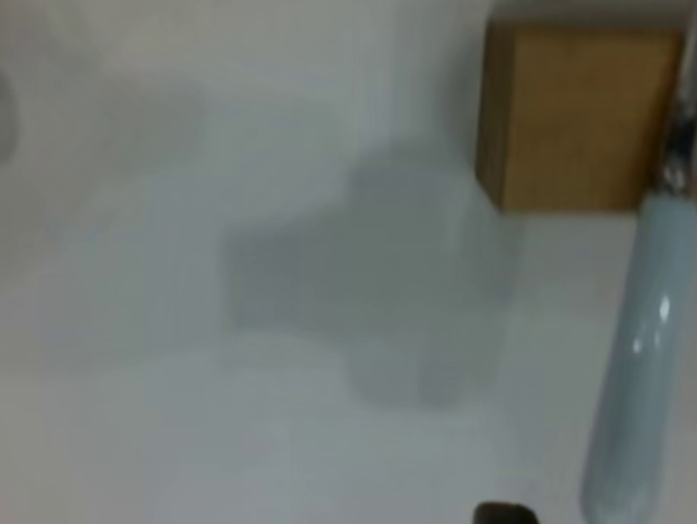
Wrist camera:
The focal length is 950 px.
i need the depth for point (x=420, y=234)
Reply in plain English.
Point (x=420, y=234) appears at a camera distance of 20.0 cm.
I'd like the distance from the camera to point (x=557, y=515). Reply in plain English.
The estimated depth of point (x=557, y=515) from the camera is 21.9 cm.
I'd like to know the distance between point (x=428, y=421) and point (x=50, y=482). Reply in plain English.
The segment joining point (x=428, y=421) and point (x=50, y=482) has a length of 8.6 cm.
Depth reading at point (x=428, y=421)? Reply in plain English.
Point (x=428, y=421) appears at a camera distance of 21.2 cm.
